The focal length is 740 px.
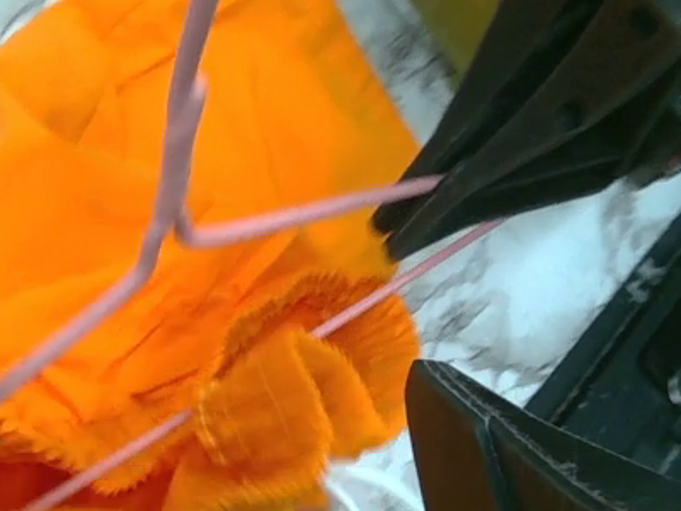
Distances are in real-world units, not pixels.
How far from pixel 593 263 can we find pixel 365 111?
178 mm

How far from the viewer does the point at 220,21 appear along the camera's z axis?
0.413m

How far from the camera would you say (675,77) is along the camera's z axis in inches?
7.72

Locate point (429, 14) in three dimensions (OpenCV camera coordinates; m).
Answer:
(0.052, -0.144, 0.459)

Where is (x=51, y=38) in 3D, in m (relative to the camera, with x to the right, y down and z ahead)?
(-0.135, -0.102, 0.332)

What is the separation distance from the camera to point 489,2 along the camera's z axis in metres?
0.418

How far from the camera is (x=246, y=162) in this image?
387 millimetres

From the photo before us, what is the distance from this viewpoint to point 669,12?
0.173 metres

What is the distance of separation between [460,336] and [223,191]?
159 mm

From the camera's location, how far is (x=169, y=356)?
0.310 meters

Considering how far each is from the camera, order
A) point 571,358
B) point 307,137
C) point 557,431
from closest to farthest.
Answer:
point 557,431 → point 307,137 → point 571,358

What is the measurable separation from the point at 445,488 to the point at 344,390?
0.109 meters

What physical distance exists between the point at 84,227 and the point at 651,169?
210 mm

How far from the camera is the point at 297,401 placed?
21.9 centimetres

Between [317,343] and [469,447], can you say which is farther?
[317,343]

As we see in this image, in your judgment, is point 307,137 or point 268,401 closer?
point 268,401

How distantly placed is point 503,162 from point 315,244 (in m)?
0.153

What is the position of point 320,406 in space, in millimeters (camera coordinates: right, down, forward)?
(-6, 45, 221)

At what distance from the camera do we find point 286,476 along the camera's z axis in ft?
0.710

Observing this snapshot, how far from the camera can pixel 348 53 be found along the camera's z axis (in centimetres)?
44.1

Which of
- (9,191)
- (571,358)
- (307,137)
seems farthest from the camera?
(571,358)

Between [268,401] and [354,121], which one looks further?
[354,121]
